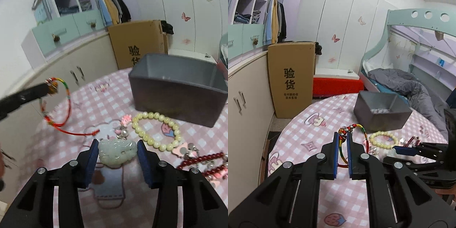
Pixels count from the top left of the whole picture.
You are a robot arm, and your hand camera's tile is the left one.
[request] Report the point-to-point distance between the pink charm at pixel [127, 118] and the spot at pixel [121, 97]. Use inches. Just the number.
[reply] 2.3
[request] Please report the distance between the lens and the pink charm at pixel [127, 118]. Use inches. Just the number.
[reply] 7.2
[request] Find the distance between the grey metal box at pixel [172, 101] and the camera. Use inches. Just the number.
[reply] 5.4
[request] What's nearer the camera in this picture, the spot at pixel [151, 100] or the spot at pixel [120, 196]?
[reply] spot at pixel [120, 196]
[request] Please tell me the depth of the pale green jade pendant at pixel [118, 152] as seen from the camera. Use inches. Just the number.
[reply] 4.7
